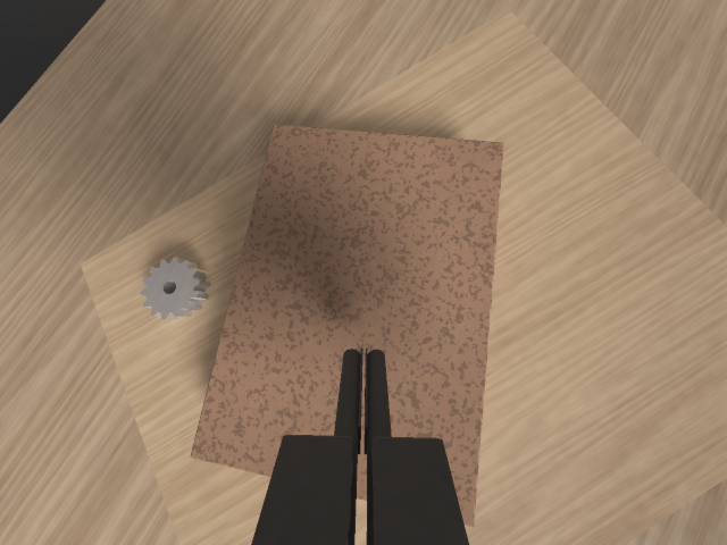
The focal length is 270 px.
Question: From the tips of the fingers, how far forward along the approach axis is the box @ [358, 283]?
Answer: 0.03 m

Question: Please tell me how far I should go up or down in the gripper's frame to center on the spot at pixel [15, 384].
Answer: 0.05 m down

Question: Work out how much the end effector should move sideways and vertically to point at the spot at pixel [712, 151].
Answer: 0.19 m to the right and 0.07 m up

Question: Does the extended centerline of the gripper come within 0.049 m of the gear @ [184, 292]? Return a boolean.
Answer: False

Question: On which side, left or right, of the fingers is the spot at pixel [280, 337]?
Answer: Left

Question: Please report the distance between the lens and the gear @ [184, 292].
Answer: 0.15 m

Question: How far in the gripper's pointing direction does the spot at pixel [15, 384] lie beyond the fingertips?
Answer: 0.04 m

Question: How far to the left or right of where the gripper is pointing is the spot at pixel [15, 384]?
Answer: 0.21 m to the left

